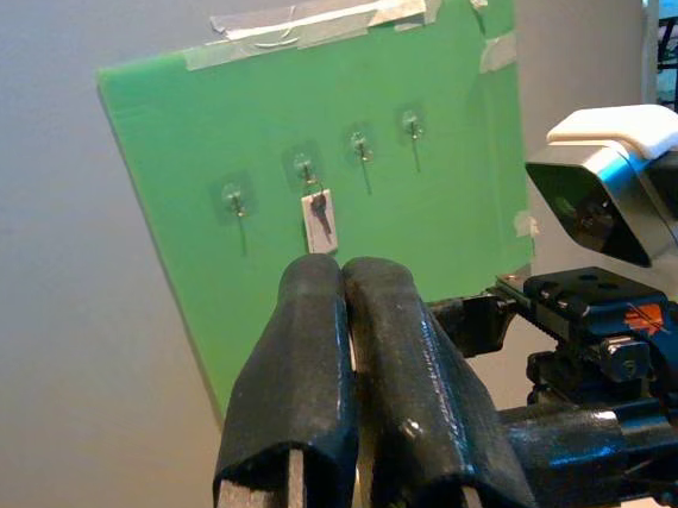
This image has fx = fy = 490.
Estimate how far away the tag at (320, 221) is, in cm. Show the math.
Real span ≈ 3.9 cm
Edges: (304, 224), (334, 220)
Span in the image = √((334 − 304)² + (224 − 220)²) = 30 px
Distance from the camera = focal length × real span ÷ span in the image = 490 × 3.9 ÷ 30 = 63.7 cm
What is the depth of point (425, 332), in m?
0.07
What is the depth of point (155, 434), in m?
0.58
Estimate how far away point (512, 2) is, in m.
0.70
